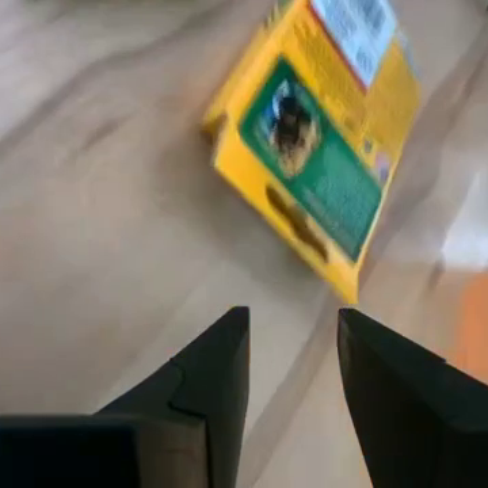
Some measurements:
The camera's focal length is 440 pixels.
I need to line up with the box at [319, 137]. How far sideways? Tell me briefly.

Roughly 1.0 centimeters right for the box.

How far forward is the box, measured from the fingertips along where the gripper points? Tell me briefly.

Something like 4.2 centimeters.

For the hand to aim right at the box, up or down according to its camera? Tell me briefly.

Up, as the camera sees it.

